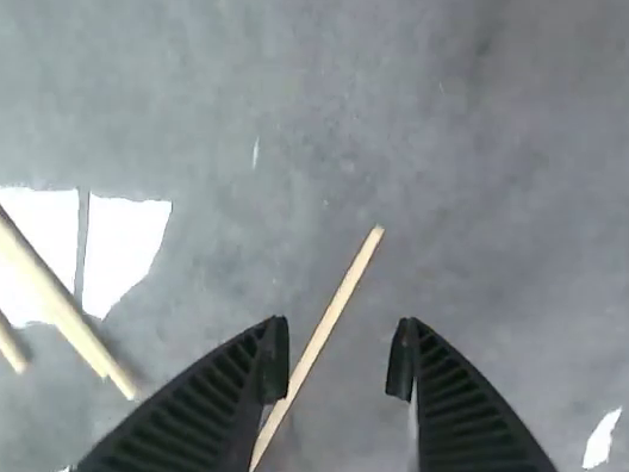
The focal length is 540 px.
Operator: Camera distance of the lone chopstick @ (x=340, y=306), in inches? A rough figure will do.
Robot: Approximately 9 inches.
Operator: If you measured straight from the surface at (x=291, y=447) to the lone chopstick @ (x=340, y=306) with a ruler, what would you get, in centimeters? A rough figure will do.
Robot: Around 8 centimeters, point to point.
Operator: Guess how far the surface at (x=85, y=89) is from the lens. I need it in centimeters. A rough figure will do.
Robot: About 21 centimeters from the camera.
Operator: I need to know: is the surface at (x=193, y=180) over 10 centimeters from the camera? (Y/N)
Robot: Y
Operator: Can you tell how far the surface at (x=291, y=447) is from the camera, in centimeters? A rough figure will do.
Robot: It's 27 centimeters away.
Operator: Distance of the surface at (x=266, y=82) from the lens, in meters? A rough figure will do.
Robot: Approximately 0.21 meters.
